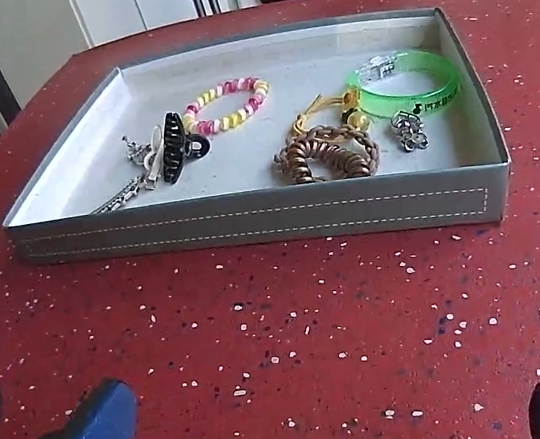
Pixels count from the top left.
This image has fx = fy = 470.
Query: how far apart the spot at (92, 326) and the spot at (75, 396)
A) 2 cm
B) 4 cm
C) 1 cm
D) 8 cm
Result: B
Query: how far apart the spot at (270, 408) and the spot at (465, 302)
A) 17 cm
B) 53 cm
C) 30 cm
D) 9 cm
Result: D
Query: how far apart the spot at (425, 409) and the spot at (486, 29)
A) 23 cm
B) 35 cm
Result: B
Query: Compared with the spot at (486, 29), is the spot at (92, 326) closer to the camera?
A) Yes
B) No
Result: A
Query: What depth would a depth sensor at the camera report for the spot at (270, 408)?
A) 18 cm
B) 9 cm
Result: A
